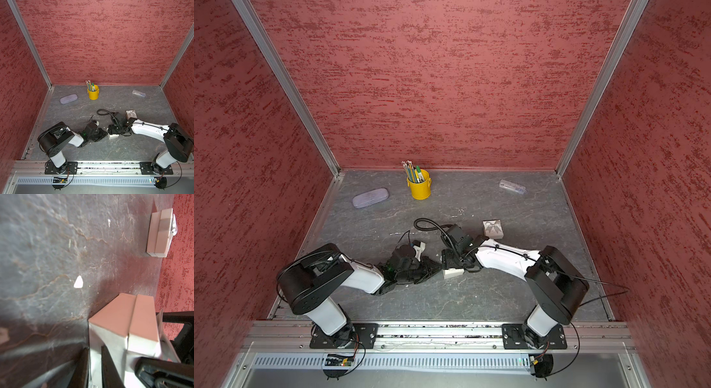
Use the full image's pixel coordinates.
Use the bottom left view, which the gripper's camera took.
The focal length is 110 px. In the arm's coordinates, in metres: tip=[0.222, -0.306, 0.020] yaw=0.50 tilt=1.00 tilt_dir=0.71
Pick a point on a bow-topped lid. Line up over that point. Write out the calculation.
Bow-topped lid: pixel (143, 325)
Where the gripper would land: (95, 352)
Gap right in the picture: about 0.017 m
Gap up in the picture: about 0.027 m
Picture right, in the arm's axes = (cos(yaw), sin(yaw)) = (cos(0.50), sin(0.50)) = (0.878, 0.479)
Picture up, in the arm's axes = (-sin(yaw), cos(yaw)) = (-0.479, 0.878)
Move = gap right * picture right + gap up * picture up = 0.017 * (0.878, 0.479) + 0.027 * (-0.479, 0.878) = (0.002, 0.032) m
New position = tip + move = (0.222, -0.306) + (0.002, 0.032) = (0.224, -0.274) m
Length of the move = sqrt(0.002^2 + 0.032^2) = 0.032 m
Lined up before the move (within 0.02 m)? 0.032 >= 0.02, so no
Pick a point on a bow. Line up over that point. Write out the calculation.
Bow: pixel (174, 231)
Where the gripper would land: (95, 352)
Gap right in the picture: about 0.237 m
Gap up in the picture: about 0.120 m
Picture right, in the arm's axes = (cos(yaw), sin(yaw)) = (cos(0.50), sin(0.50)) = (0.878, 0.479)
Picture up, in the arm's axes = (-sin(yaw), cos(yaw)) = (-0.479, 0.878)
Move = gap right * picture right + gap up * picture up = 0.237 * (0.878, 0.479) + 0.120 * (-0.479, 0.878) = (0.151, 0.219) m
New position = tip + move = (0.222, -0.306) + (0.151, 0.219) = (0.373, -0.087) m
Length of the move = sqrt(0.151^2 + 0.219^2) = 0.266 m
Lined up before the move (within 0.02 m)? 0.266 >= 0.02, so no
